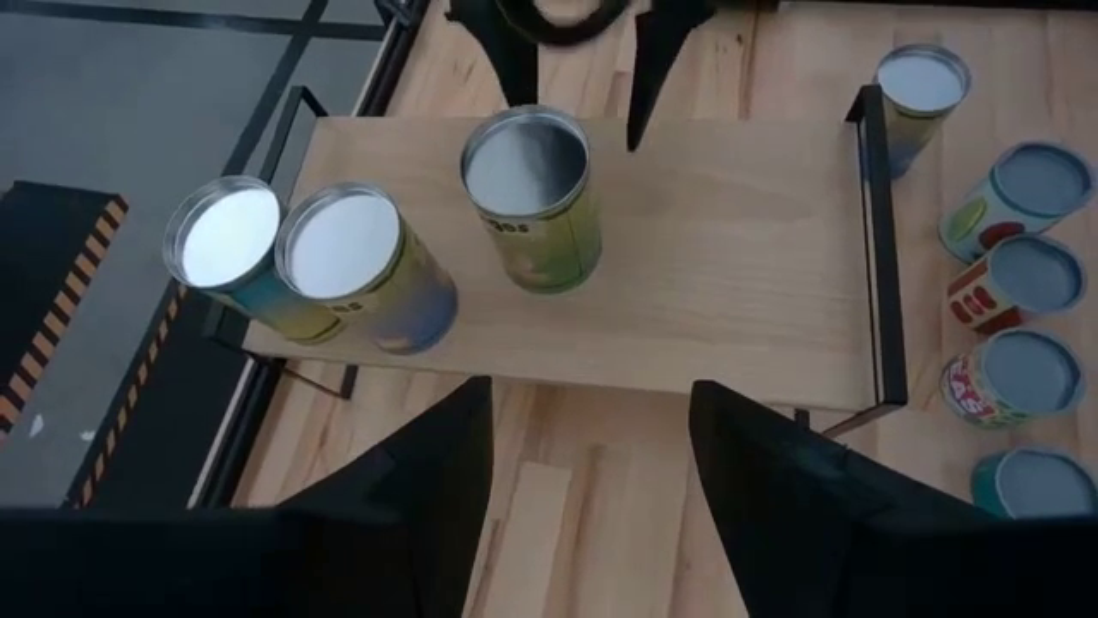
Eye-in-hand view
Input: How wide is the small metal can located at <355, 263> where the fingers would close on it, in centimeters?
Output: 6.0cm
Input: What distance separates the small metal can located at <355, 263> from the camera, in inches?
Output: 10.9in
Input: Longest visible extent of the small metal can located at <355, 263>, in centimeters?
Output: 11.1cm
